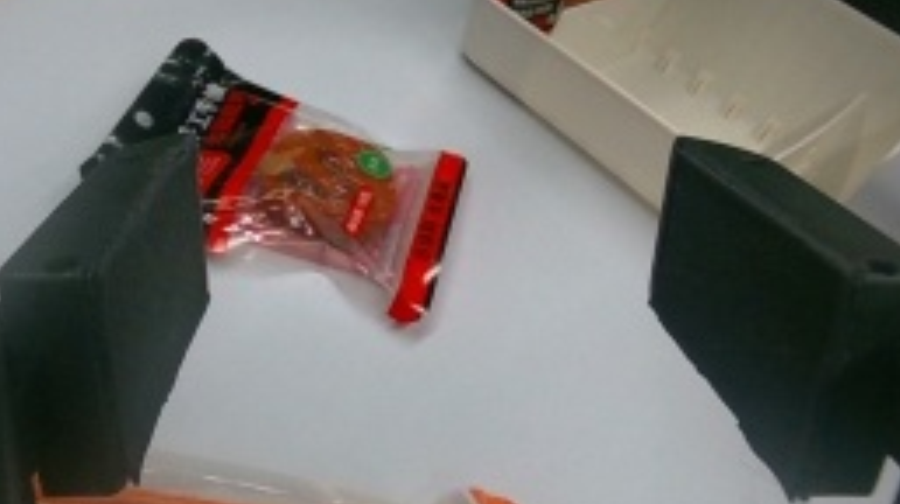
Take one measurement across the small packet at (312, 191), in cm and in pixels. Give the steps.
Physical span ≈ 15.3 cm
Edge pixels: (128, 111), (443, 249)
Span in pixels = √((443 − 128)² + (249 − 111)²) = 344 px
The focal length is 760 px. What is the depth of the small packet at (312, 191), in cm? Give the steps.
Depth = focal length × physical span ÷ span in pixels = 760 × 15.3 ÷ 344 = 33.8 cm
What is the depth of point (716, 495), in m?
0.293
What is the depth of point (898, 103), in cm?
40.3
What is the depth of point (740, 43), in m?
0.455
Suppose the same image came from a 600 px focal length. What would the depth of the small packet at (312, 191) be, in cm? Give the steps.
Depth = focal length × physical span ÷ span in pixels = 600 × 15.3 ÷ 344 = 26.7 cm
